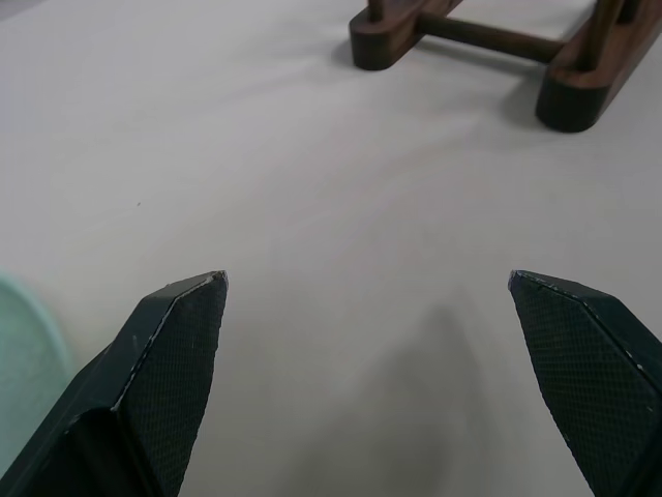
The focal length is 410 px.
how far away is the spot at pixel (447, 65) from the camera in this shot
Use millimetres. Estimated at 200 mm.
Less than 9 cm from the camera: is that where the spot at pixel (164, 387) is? yes
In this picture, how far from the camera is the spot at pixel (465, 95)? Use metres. Around 0.184 m.
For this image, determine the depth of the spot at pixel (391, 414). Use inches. That's 4.2 in.
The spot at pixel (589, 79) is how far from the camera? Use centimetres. 15.6 cm or so.
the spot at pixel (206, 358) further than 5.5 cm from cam yes
